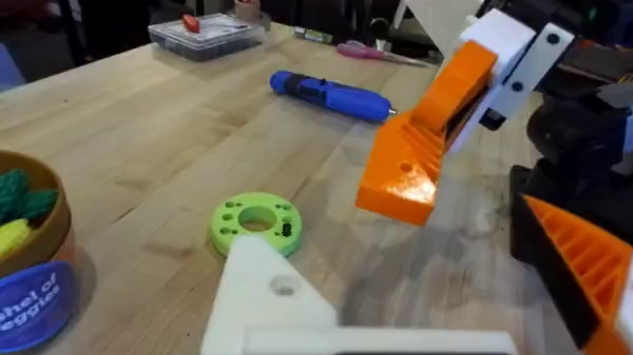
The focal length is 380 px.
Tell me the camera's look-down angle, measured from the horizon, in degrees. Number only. 35
